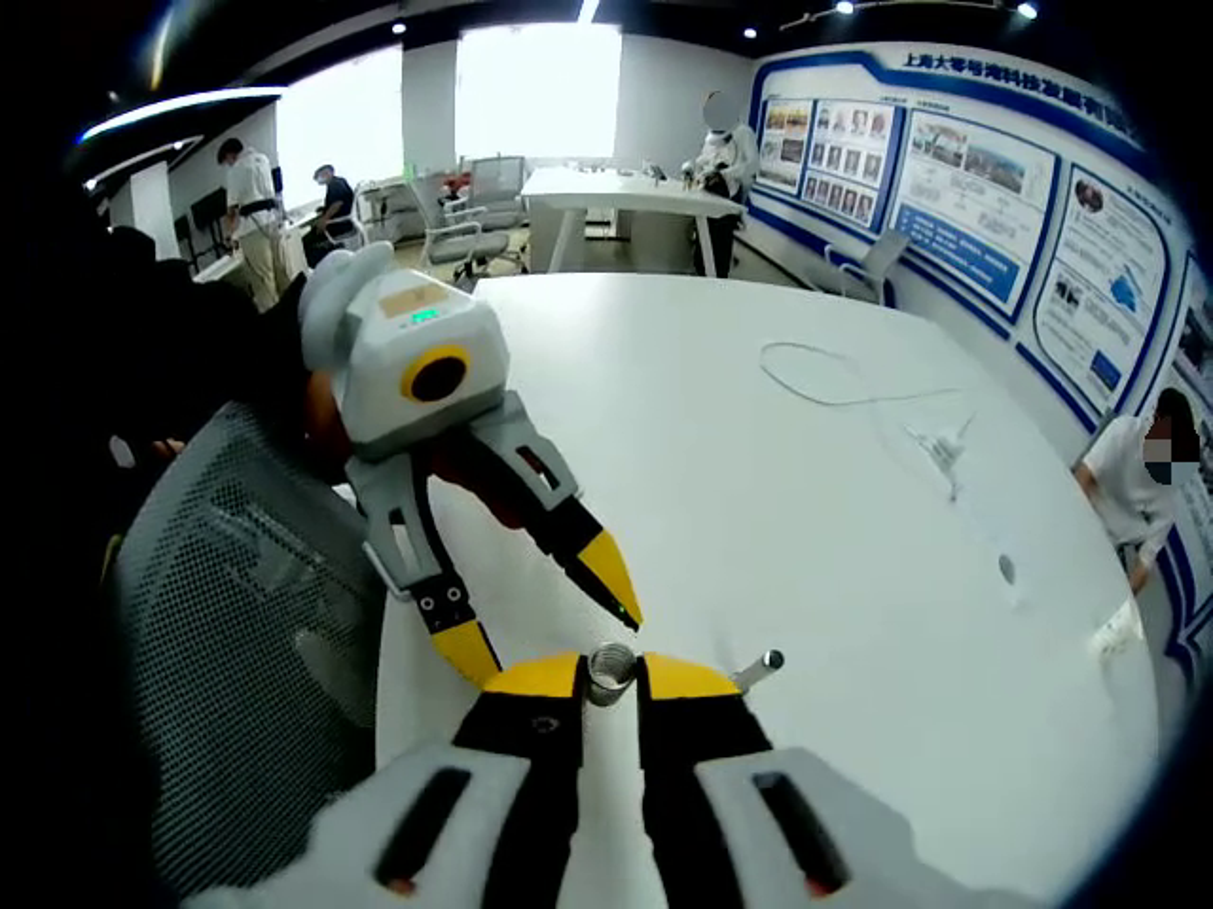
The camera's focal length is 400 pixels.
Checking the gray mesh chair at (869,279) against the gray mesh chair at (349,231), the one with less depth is the gray mesh chair at (869,279).
